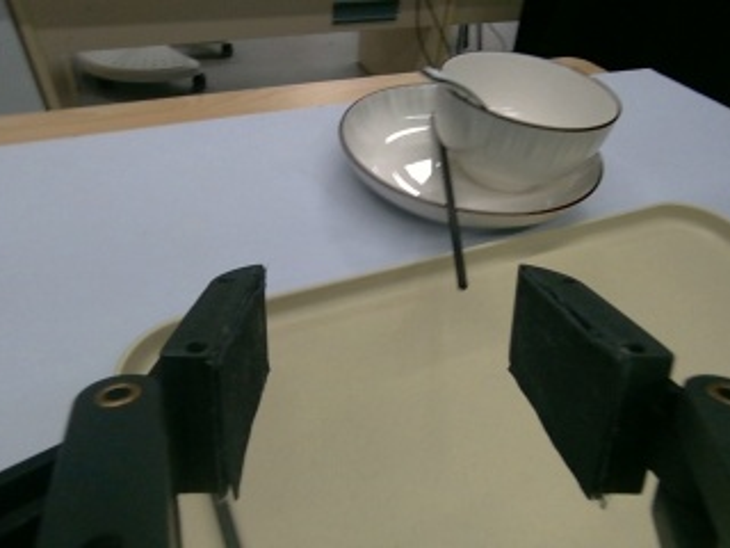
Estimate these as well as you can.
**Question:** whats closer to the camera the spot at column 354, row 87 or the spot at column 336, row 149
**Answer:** the spot at column 336, row 149

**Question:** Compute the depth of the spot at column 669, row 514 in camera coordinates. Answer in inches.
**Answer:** approx. 2.7 inches

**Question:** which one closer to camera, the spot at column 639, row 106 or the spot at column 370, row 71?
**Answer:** the spot at column 639, row 106

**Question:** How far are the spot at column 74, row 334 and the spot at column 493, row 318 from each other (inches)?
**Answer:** approx. 8.3 inches

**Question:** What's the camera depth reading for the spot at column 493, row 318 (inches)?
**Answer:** approx. 10.4 inches

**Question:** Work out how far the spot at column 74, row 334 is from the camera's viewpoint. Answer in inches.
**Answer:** approx. 9.1 inches

